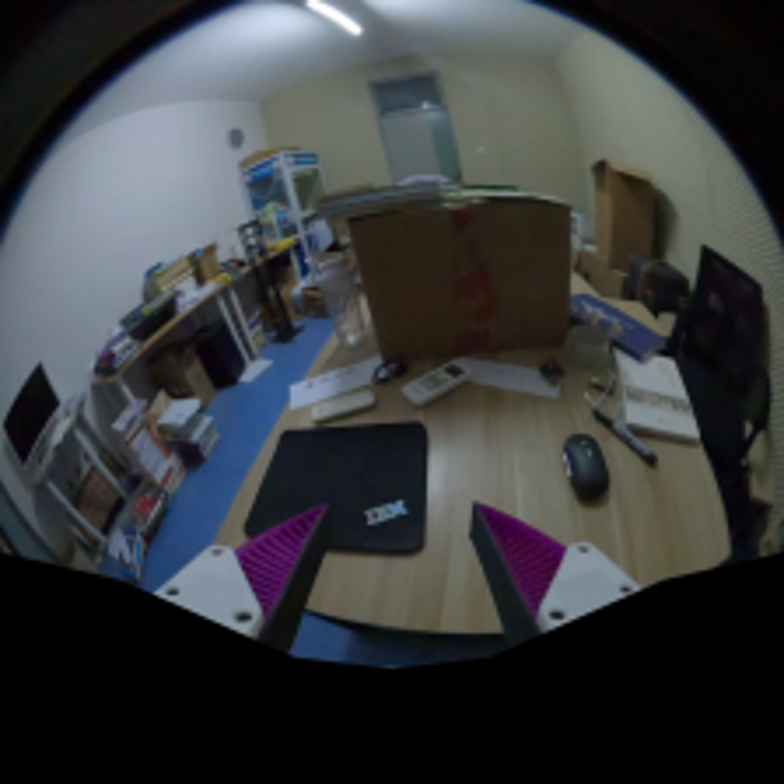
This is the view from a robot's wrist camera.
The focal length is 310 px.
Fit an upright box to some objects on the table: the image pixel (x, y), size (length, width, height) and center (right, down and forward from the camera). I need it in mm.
1. black computer mouse: [586, 467]; [92, 53, 37]; [256, 101, 340] mm
2. black pen: [610, 425]; [142, 30, 16]; [361, 72, 363] mm

